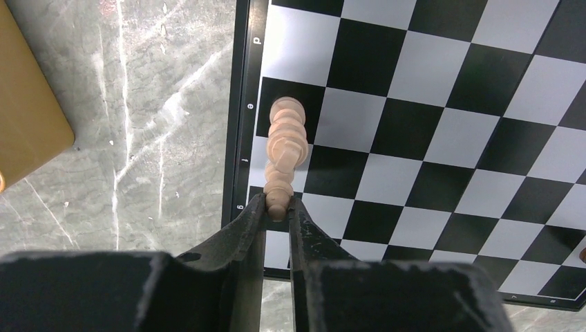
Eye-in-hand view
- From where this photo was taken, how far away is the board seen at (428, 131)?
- About 160 millimeters
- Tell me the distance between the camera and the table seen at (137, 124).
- About 174 millimeters
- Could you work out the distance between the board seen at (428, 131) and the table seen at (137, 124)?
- About 164 millimeters
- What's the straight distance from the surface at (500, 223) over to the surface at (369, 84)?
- About 130 millimeters
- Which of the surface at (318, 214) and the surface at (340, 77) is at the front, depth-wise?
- The surface at (340, 77)
